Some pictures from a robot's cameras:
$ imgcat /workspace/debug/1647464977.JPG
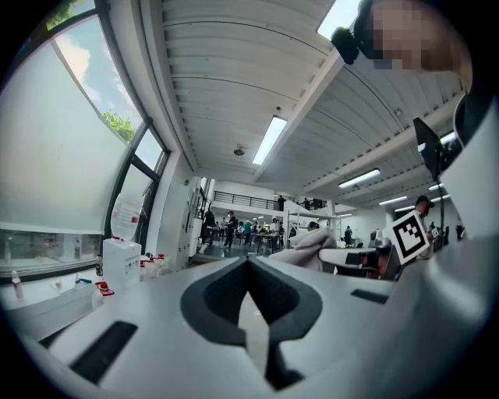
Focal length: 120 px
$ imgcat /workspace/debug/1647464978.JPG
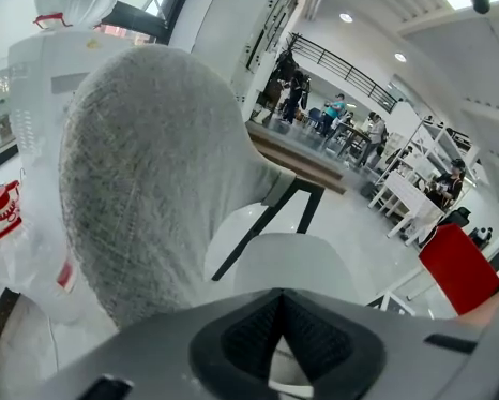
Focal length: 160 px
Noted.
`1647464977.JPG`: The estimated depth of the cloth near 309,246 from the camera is 21cm.
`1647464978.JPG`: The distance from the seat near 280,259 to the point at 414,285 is 196cm.
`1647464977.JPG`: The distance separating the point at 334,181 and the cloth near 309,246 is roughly 381cm.
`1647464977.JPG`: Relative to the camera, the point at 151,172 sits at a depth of 174cm.
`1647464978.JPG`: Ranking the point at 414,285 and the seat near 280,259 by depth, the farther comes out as the point at 414,285.
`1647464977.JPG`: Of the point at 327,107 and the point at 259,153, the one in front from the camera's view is the point at 327,107.
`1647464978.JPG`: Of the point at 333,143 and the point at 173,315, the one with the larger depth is the point at 333,143.
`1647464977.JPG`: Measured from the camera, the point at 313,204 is 412cm away.
